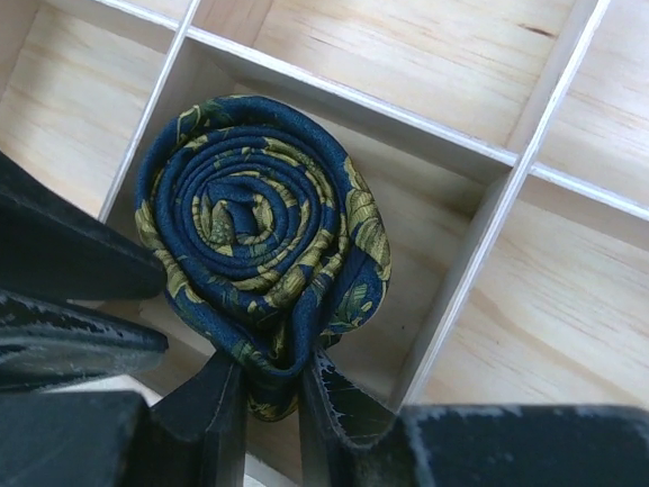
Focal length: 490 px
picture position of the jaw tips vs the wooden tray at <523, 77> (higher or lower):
lower
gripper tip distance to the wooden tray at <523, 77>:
12.7 centimetres
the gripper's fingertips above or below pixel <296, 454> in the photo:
above
